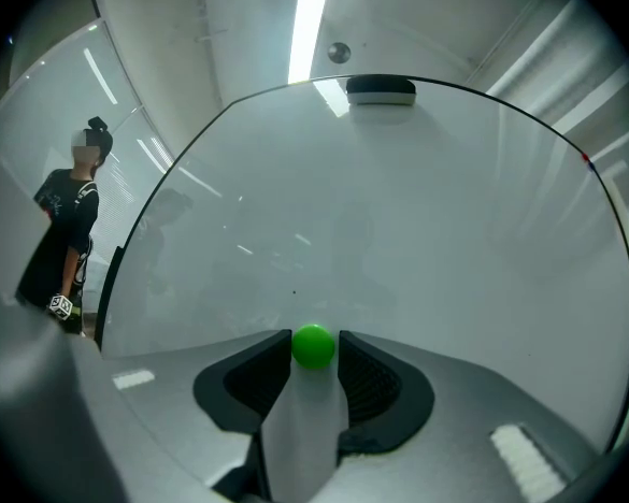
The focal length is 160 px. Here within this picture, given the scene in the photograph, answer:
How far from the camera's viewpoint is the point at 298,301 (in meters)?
0.119

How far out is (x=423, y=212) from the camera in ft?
0.393

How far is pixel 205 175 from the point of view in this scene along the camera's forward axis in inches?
9.12

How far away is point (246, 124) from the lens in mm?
279

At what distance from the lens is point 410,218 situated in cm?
12.1

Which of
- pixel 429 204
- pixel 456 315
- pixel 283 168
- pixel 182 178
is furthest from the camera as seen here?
pixel 182 178

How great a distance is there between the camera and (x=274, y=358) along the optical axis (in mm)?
78

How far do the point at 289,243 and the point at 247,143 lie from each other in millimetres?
221

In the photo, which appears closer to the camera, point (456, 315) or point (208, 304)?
point (456, 315)

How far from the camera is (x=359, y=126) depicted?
0.183m

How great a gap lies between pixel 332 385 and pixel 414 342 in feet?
0.203

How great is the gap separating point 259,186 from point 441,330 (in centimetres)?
21.9

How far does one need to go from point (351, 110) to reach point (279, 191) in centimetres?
19.0

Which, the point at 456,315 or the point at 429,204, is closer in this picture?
the point at 456,315

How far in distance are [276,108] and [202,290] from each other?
374mm

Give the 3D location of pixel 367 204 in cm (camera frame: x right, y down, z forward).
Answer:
(4.6, -4.1, 13.5)

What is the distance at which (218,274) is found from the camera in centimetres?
14.6

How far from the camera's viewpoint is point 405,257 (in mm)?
111

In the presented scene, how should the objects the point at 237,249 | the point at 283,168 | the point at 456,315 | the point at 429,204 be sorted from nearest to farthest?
the point at 456,315 → the point at 429,204 → the point at 237,249 → the point at 283,168

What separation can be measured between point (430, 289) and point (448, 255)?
0.104ft

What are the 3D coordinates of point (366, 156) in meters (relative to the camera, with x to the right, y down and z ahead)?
(0.056, -0.104, 0.157)

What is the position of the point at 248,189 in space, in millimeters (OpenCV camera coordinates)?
(-79, -75, 182)

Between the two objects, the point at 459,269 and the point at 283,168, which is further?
the point at 283,168
